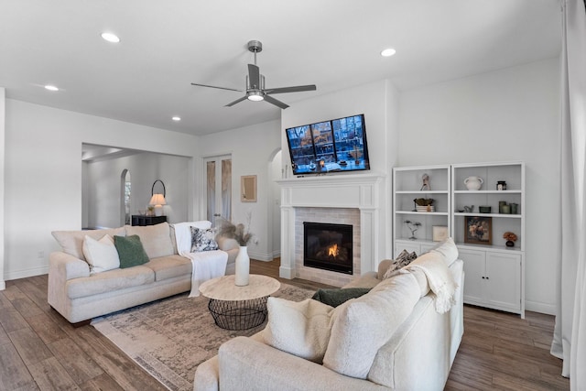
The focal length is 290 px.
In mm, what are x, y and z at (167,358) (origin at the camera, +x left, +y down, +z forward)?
(1036, 1341, 2365)

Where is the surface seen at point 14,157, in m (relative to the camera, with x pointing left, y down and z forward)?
(4.50, -0.61, 4.64)

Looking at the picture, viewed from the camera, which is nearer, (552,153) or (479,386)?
(479,386)

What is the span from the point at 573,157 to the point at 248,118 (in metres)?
4.80

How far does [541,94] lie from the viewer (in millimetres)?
3324

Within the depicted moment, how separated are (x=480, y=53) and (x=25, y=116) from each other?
663 centimetres

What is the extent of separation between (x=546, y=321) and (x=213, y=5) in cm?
448

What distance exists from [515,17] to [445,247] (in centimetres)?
209

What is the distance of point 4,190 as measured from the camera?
4.40 m

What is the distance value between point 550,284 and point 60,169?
7.40 m

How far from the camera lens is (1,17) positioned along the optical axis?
248 centimetres

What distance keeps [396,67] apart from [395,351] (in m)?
3.27

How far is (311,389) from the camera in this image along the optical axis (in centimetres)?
107

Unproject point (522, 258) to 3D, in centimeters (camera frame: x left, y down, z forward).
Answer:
(-254, 70, 318)

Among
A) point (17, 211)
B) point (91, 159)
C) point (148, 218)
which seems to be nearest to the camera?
point (17, 211)

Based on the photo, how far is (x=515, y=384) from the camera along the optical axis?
209 cm

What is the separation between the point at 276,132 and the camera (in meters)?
5.84

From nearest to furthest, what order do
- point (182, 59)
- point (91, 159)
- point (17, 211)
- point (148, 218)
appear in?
point (182, 59) → point (17, 211) → point (148, 218) → point (91, 159)

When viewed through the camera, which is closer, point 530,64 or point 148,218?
point 530,64

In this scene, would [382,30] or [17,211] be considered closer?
[382,30]

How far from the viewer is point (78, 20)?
2520mm

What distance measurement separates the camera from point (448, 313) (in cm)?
200

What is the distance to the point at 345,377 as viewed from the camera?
1.09 metres
